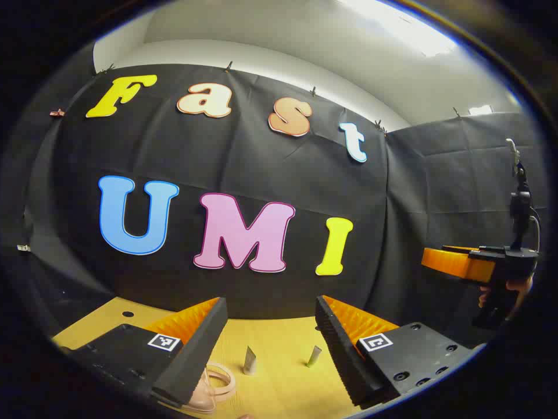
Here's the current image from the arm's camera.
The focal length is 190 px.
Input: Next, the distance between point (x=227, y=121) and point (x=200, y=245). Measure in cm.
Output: Approximately 55.6 cm.
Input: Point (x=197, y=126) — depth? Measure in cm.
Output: Approximately 62.0 cm.
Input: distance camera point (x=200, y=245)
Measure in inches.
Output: Approximately 24.2 in.
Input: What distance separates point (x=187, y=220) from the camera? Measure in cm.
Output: Approximately 60.2 cm.
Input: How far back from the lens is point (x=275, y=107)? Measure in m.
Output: Approximately 0.757 m.
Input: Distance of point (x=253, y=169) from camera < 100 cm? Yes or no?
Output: Yes.
